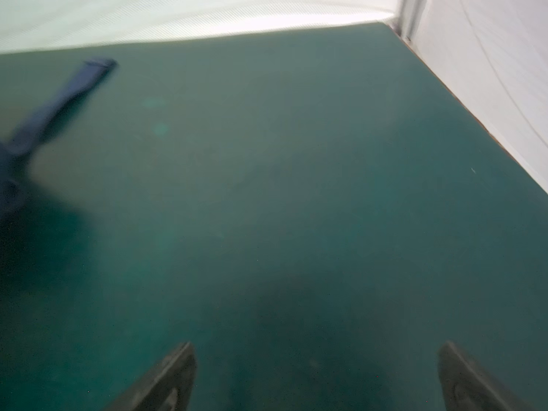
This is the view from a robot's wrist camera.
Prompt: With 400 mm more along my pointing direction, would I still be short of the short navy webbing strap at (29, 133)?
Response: Nope

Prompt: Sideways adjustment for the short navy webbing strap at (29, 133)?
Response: Left by 9.7 in

